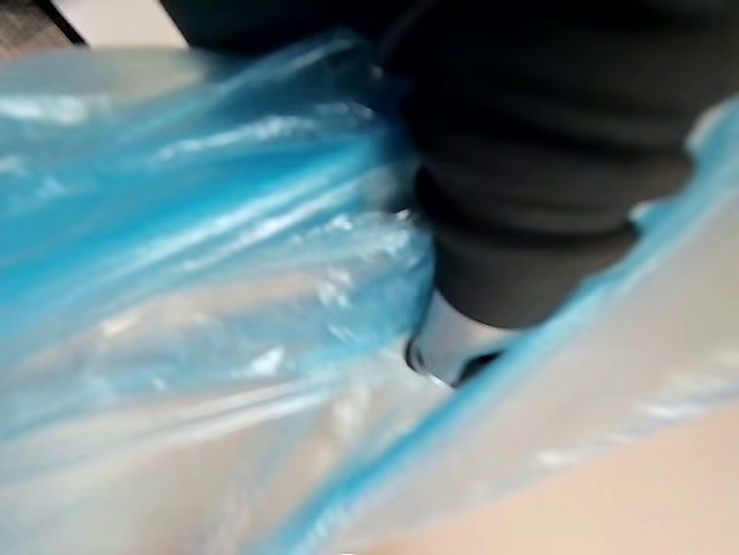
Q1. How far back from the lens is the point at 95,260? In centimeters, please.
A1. 20.1

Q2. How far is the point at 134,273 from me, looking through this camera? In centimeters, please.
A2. 21.0

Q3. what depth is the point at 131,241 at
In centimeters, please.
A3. 19.9

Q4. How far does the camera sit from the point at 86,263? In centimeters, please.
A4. 20.1

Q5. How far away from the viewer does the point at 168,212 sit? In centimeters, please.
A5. 19.5

